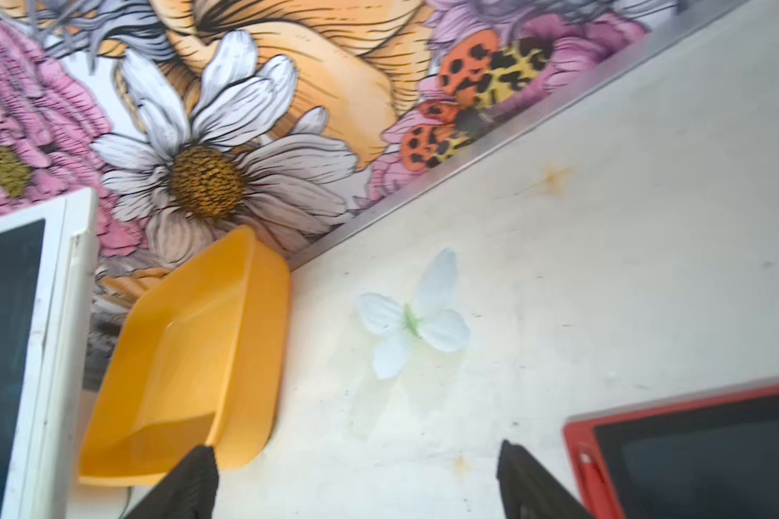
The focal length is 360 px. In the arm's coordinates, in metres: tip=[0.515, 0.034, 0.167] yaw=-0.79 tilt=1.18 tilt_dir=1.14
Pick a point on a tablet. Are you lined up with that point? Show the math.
Tablet: pixel (736, 475)
Going straight down, the gripper lands at: (550, 487)
Error right in the picture ~ 0.076 m
Error up in the picture ~ 0.003 m
Picture right, in the arm's axes = (cos(yaw), sin(yaw)) = (cos(-0.79), sin(-0.79)) = (0.704, -0.710)
Picture up, in the arm's axes = (-sin(yaw), cos(yaw)) = (0.710, 0.704)
Move = error right * picture right + error up * picture up = 0.076 * (0.704, -0.710) + 0.003 * (0.710, 0.704) = (0.056, -0.052) m
Goal = tip + move = (0.515, 0.034) + (0.056, -0.052) = (0.571, -0.018) m
Distance to move = sqrt(0.056**2 + (-0.052)**2) = 0.076 m
Lined up (within 0.02 m)? 0.076 >= 0.02, so no
